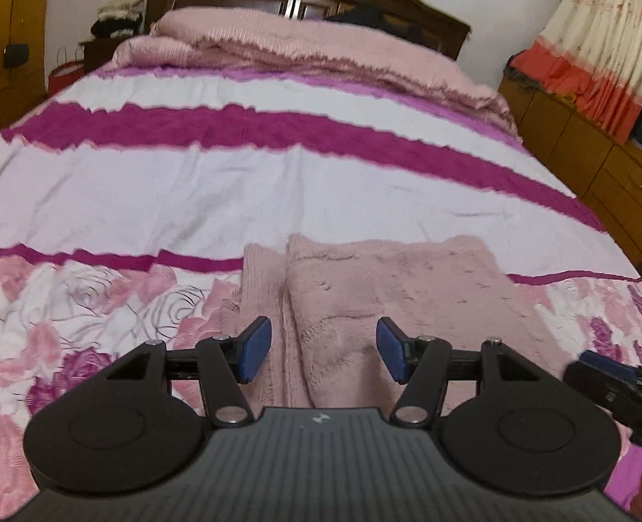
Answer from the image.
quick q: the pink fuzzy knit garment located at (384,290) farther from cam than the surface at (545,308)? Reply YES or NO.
NO
